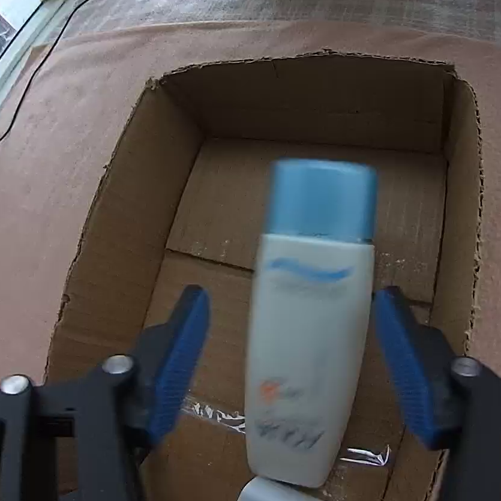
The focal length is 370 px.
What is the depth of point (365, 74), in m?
0.158
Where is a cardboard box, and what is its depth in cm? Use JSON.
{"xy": [177, 210], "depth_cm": 22.0}
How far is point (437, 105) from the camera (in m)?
0.159
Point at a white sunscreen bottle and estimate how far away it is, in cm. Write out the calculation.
Position in the image: (314, 262)
Edges: (250, 317), (366, 328)
Apparent size = √((366 − 250)² + (328 − 317)²) = 117 px
True size ≈ 4.9 cm
Depth = focal length × true size ÷ apparent size = 370 × 4.9 ÷ 117 = 15.5 cm
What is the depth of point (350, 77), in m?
0.162
